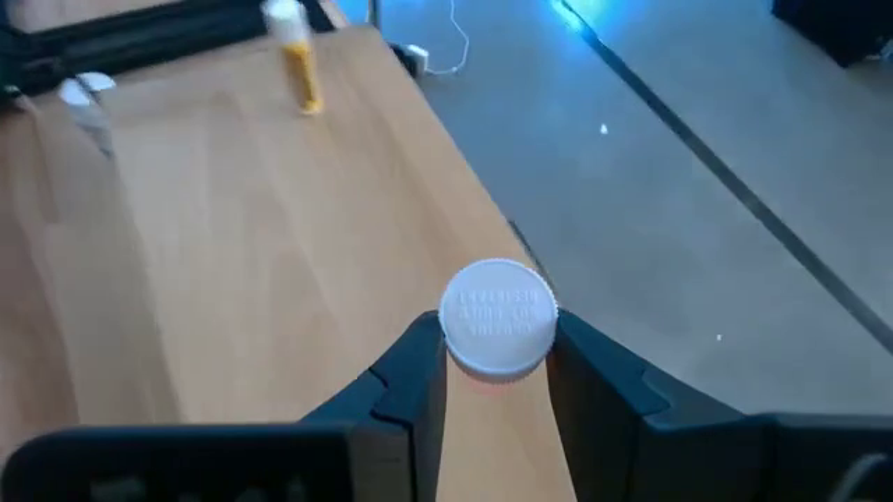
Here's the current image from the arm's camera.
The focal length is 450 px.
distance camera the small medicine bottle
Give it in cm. 9.6 cm.
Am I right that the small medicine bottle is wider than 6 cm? No.
